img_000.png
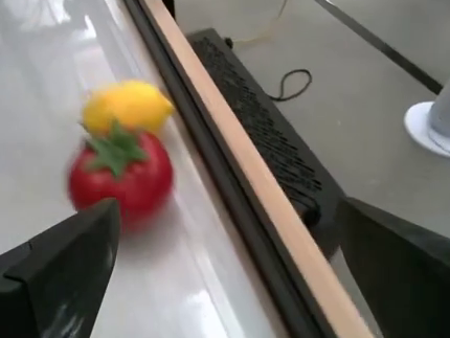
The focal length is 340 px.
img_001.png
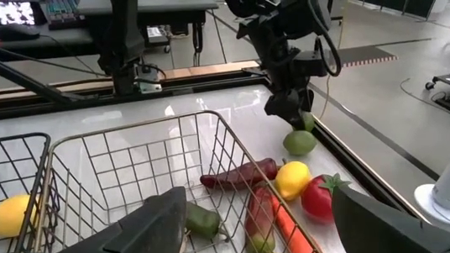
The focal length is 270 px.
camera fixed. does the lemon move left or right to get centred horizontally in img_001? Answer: Right
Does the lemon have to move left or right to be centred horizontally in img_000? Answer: Right
